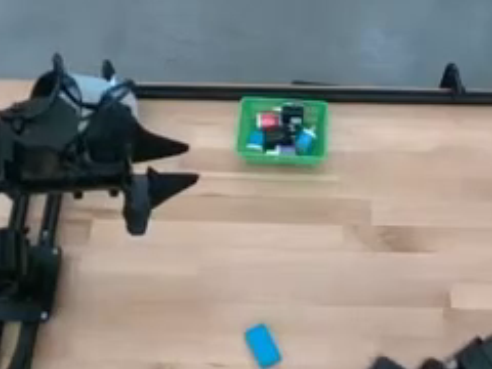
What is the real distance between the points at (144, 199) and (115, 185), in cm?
7.2
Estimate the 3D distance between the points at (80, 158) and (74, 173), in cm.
1.8
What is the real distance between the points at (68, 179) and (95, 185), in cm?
3.1
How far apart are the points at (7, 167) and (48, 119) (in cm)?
7.1
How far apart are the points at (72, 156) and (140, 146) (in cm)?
10.2
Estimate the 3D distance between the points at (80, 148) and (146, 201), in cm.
10.4
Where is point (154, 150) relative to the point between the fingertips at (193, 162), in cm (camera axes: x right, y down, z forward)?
-4.9, -1.6, 0.3
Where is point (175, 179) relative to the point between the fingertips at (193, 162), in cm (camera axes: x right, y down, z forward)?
-1.4, 2.2, -4.8
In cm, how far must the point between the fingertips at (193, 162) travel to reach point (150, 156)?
5.7
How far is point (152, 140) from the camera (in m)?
0.80
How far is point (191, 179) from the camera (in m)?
0.78
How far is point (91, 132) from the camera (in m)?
0.73
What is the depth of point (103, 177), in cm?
73.9
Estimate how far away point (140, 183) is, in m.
0.72
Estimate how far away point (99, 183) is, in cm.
74.2
